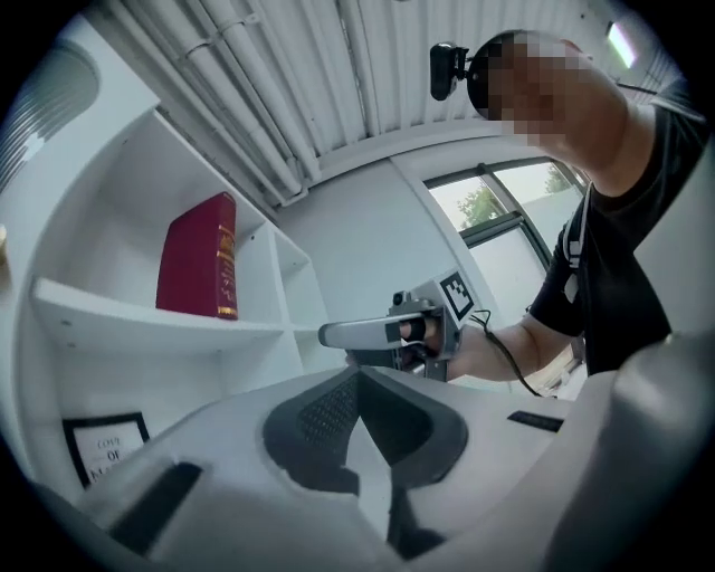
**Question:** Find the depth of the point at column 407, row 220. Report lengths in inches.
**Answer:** 42.3 in

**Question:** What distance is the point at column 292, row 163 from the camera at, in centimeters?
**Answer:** 114.5 cm

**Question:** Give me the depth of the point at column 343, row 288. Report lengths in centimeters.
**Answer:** 102.2 cm

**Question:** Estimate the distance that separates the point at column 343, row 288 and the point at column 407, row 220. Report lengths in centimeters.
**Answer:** 61.9 cm

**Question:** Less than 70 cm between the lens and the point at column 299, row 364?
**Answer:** yes

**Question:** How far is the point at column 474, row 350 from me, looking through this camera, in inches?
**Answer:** 7.5 in

